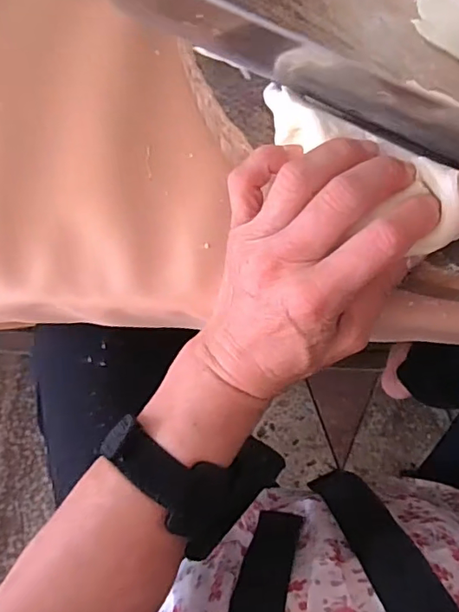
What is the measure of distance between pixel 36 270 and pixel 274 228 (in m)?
0.14

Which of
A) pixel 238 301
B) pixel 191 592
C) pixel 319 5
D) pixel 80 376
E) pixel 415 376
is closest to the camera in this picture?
pixel 238 301

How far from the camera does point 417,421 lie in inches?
37.62

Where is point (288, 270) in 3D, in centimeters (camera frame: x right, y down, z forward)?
(2.7, -1.5, 21.6)

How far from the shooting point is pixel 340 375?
0.96 meters

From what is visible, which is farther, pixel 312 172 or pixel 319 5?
pixel 319 5

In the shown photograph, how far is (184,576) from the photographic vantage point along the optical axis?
1.041 ft

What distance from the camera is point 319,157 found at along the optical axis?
0.21m

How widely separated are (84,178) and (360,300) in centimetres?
16.8

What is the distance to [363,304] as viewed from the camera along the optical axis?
232 mm

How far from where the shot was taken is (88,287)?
0.964 feet

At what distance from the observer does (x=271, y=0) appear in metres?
0.27

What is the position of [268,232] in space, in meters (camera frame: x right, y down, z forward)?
(0.019, -0.032, 0.226)

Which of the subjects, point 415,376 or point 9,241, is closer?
point 9,241

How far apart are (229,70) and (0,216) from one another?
14.7 centimetres

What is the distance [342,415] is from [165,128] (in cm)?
76.8

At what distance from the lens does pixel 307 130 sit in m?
0.24

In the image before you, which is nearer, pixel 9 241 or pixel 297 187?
pixel 297 187

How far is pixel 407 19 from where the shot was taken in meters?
0.27

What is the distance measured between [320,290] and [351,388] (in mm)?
796

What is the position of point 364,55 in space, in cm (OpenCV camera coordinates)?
(7.2, -13.0, 26.5)

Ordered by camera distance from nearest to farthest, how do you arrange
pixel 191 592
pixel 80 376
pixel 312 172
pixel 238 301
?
1. pixel 312 172
2. pixel 238 301
3. pixel 191 592
4. pixel 80 376

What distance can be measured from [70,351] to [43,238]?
125mm
